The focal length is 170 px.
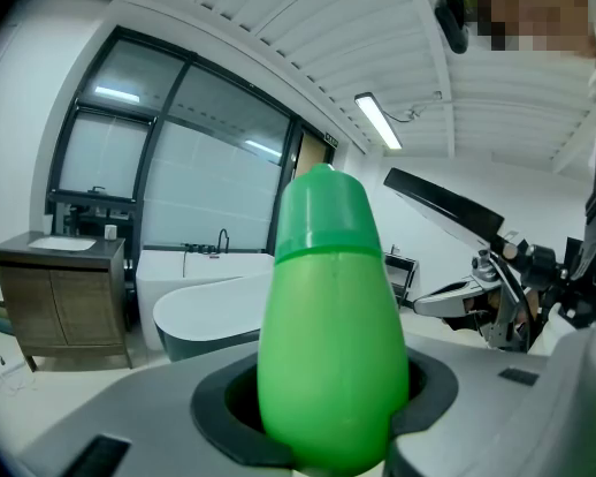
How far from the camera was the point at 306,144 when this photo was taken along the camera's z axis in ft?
8.108

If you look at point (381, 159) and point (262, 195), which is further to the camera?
point (381, 159)

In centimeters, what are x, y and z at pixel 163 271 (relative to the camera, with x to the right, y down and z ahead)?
(-116.2, 27.1, 133.0)

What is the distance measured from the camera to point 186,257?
5.189 ft

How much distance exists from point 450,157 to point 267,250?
328.8 cm

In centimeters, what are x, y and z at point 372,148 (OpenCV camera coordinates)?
(138.9, -177.2, 295.7)

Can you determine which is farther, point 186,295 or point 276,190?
point 276,190

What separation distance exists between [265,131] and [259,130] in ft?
0.289

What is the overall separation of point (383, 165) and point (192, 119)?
306.1 centimetres

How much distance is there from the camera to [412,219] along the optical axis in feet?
8.326

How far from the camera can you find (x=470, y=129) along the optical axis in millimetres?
1462

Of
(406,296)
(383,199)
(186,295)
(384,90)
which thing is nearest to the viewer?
(186,295)

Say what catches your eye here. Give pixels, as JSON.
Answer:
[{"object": "bottle", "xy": [333, 328]}]

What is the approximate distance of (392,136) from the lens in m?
1.836

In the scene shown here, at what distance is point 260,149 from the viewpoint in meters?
2.079

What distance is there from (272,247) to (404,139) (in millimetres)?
2755

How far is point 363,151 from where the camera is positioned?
2.990 m

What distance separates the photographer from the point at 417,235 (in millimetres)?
2475
